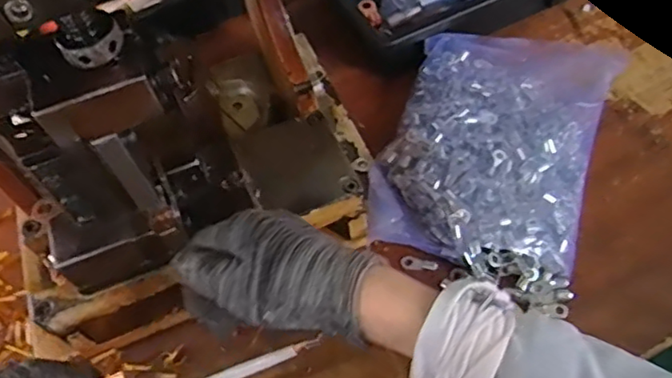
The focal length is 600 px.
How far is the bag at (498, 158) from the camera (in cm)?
50.9
